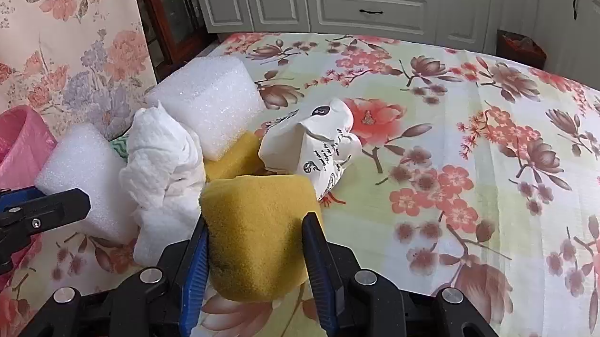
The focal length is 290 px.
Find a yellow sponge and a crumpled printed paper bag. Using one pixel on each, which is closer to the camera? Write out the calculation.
Yellow sponge: at (260, 230), depth: about 9.9 cm
Crumpled printed paper bag: at (316, 145), depth: about 18.6 cm
Comparison: 9.9 < 18.6
Closer to the camera: yellow sponge
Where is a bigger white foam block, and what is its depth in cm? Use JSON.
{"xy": [208, 107], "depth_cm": 19.2}
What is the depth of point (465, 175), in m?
0.188
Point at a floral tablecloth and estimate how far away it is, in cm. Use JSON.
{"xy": [493, 216], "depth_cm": 15.6}
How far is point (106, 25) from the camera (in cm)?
54.4
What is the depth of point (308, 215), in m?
0.112
